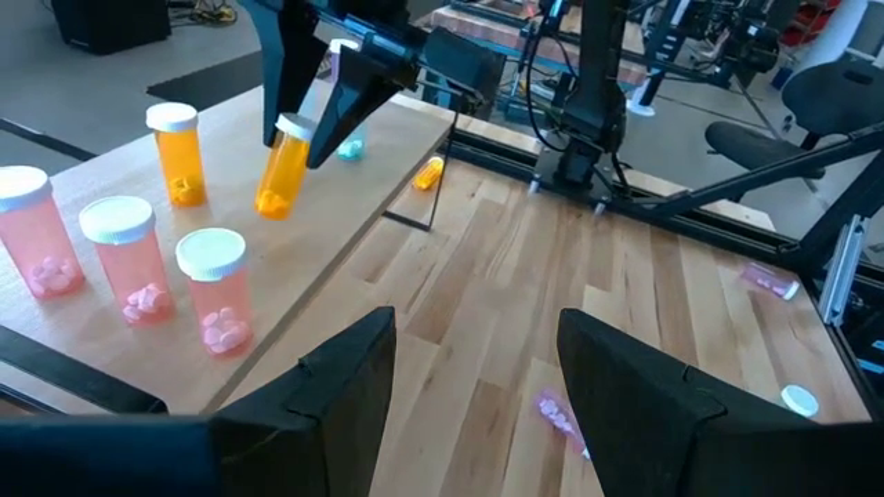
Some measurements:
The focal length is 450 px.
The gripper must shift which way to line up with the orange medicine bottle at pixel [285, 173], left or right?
left

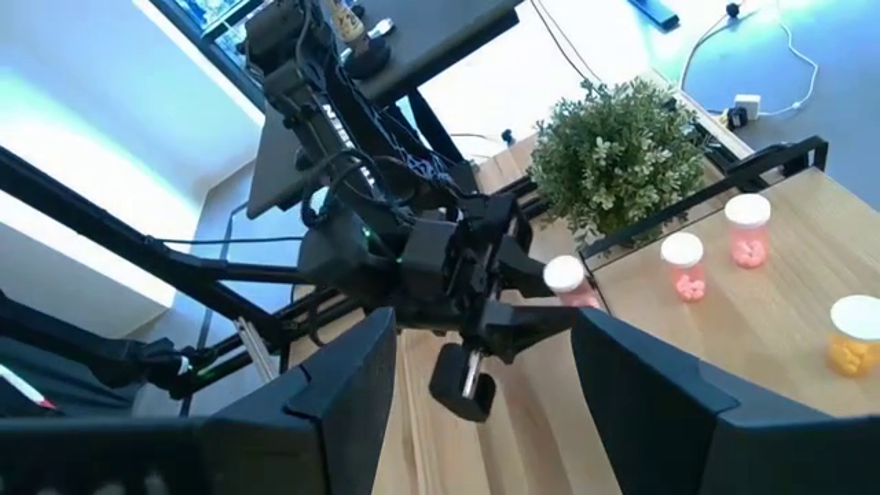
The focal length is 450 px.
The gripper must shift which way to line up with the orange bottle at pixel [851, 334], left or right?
right

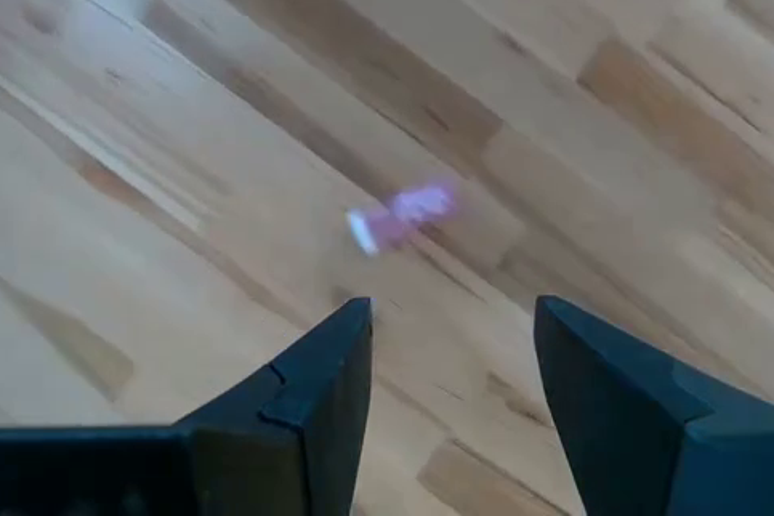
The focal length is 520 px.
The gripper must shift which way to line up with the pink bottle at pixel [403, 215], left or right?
left

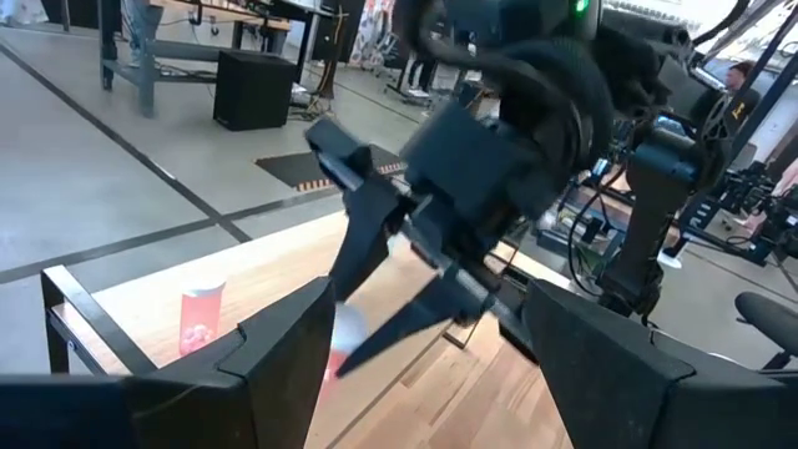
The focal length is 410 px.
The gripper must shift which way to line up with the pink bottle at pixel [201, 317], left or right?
left

